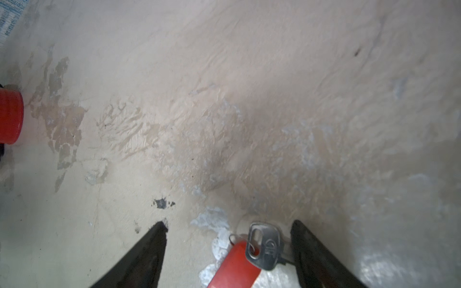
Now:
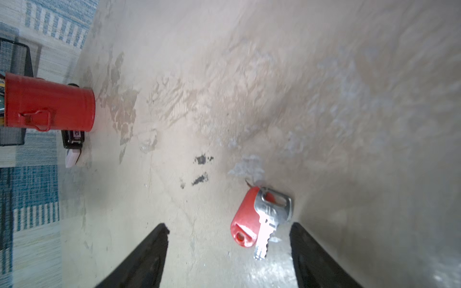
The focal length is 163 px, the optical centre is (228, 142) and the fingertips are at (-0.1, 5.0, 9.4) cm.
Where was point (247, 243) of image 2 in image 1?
out of view
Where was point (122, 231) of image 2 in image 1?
[54, 278]
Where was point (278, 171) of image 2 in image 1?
[242, 228]
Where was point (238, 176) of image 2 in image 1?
[202, 228]
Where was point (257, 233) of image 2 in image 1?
out of view
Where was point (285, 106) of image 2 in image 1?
[251, 163]
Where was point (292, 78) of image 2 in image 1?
[258, 136]
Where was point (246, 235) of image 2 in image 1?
out of view
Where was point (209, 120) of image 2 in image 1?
[172, 161]
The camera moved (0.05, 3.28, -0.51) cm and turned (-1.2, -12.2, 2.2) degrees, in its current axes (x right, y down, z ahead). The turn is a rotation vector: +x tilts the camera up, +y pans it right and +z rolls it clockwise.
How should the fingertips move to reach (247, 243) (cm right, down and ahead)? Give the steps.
Same point in image 1: out of view, so can't triangulate
Depth by eye ≈ 11.7 cm
Right of the camera ≈ 1.4 cm
Down from the camera ≈ 6.9 cm
Offset = (right, down, depth) - fingertips = (1.4, 6.9, 11.7) - (-0.1, 5.0, 9.4) = (1.5, 1.9, 2.3) cm
Between the fingers? no
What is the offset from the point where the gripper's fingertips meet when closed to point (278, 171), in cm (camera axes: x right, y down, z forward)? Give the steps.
Same point in image 1: (242, 228)
Lens distortion: small
With the camera's turn undone = (242, 228) rotated by (1.2, 12.2, -2.2) degrees = (281, 226)
Shift in y = 226 - 171 = 55 px
Pixels from centre = 226 - 142 = 84 px
Depth = (focal length × move down - pixels from centre × move ahead) / shift = (163 × 3.28 - 84 × (-0.51)) / 55 = (534.64 - (-42.84)) / 55 = 577.48 / 55 = 10.5 cm
Right of the camera = (x - centre x) × depth / focal length = (278 - 228) × 10.5 / 163 = 3.2 cm
Down from the camera = (y - centre y) × depth / focal length = (171 - 142) × 10.5 / 163 = 1.9 cm
Offset = (right, down, depth) - fingertips = (3.2, 1.9, 10.5) - (-0.1, 5.0, 9.4) = (3.3, -3.1, 1.1) cm
Between the fingers? no
